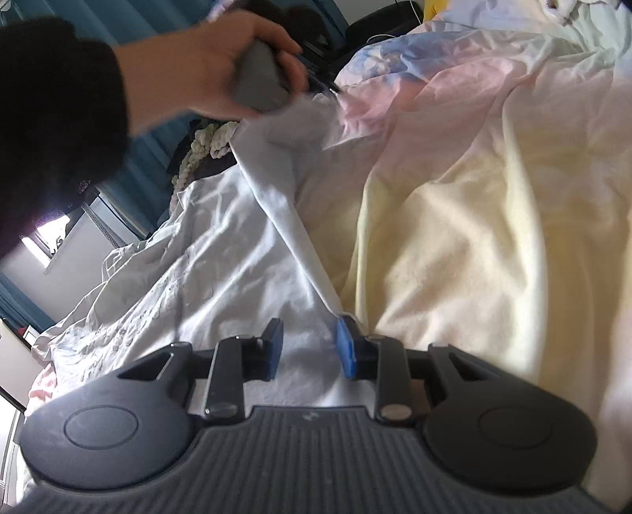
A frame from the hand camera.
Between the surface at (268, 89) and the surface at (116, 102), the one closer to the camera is the surface at (116, 102).
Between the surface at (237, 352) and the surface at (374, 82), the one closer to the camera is the surface at (237, 352).
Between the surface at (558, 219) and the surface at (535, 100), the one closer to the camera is the surface at (558, 219).
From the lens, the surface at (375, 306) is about 148 mm away.
